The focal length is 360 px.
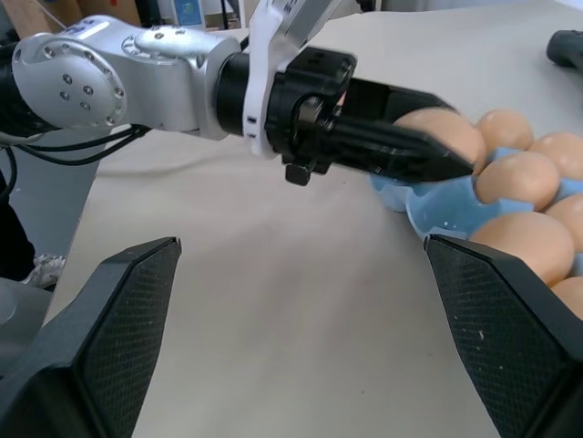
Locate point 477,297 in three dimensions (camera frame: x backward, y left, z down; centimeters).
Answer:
(-7.8, -4.2, 1.7)

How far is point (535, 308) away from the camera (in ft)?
0.207

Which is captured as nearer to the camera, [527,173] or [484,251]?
[484,251]

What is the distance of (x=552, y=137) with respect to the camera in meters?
0.243

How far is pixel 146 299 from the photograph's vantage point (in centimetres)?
7.8

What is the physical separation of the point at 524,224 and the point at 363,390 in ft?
0.390

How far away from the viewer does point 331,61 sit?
0.183 meters

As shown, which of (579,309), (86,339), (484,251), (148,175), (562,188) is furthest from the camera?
(148,175)

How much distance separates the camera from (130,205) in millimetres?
293

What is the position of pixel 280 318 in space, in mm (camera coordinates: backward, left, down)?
(-202, 4, 56)

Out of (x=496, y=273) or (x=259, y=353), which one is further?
(x=259, y=353)

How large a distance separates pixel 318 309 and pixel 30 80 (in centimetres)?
21.2

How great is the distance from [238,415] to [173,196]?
0.186 metres

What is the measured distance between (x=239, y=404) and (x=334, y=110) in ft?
0.491

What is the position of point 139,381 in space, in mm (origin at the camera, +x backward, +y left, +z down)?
(-74, 30, 34)

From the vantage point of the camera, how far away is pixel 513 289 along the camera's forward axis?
6.8 centimetres

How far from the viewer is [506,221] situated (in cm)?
19.2

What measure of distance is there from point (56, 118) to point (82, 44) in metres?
0.052

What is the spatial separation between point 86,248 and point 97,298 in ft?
0.724

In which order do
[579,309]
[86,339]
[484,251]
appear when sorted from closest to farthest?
1. [86,339]
2. [484,251]
3. [579,309]

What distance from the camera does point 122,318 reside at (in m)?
0.067

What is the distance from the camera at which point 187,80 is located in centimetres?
19.8

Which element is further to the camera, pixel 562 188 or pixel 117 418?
pixel 562 188
